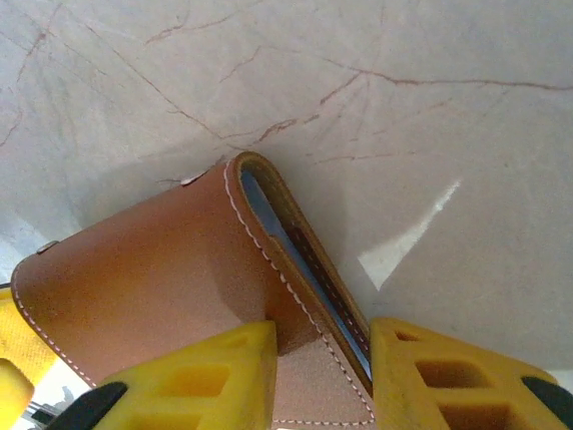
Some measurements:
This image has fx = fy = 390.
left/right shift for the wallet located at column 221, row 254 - 2 centimeters to the left
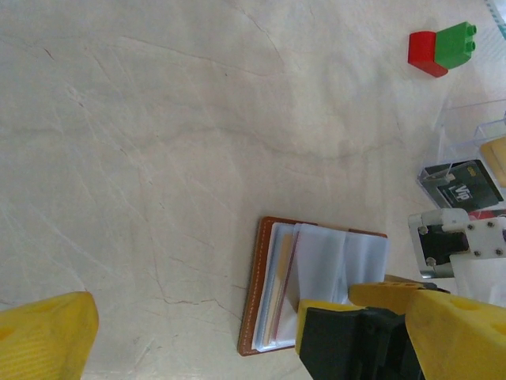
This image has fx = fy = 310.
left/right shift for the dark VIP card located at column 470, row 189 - 25 centimeters to the right
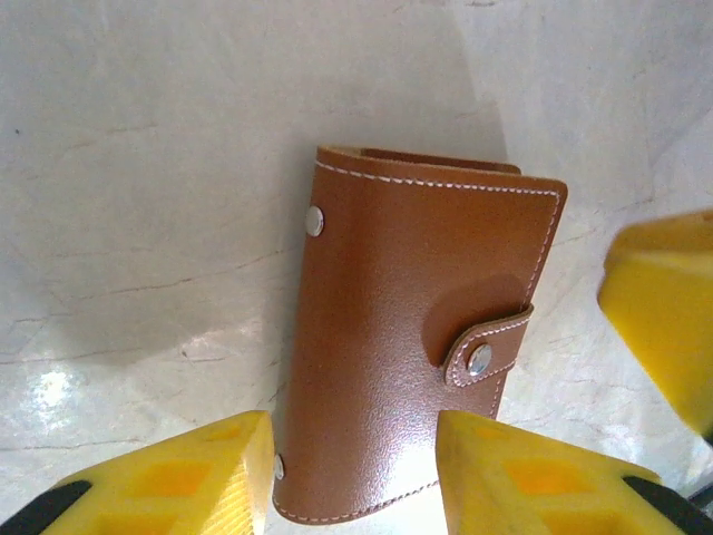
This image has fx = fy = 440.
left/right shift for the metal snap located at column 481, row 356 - 4 centimeters to the right
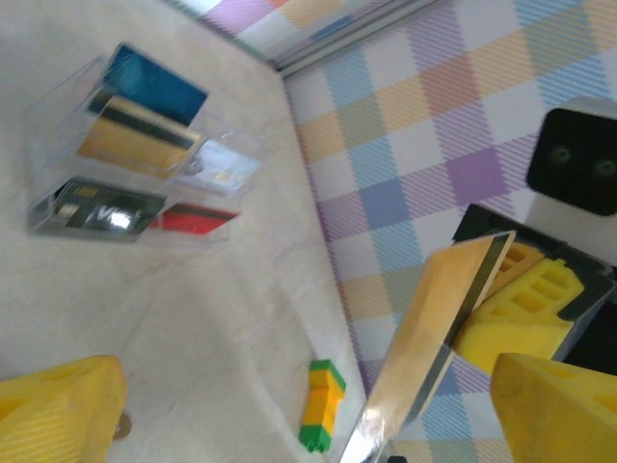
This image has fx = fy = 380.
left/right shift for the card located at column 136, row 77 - 12 centimeters to the left
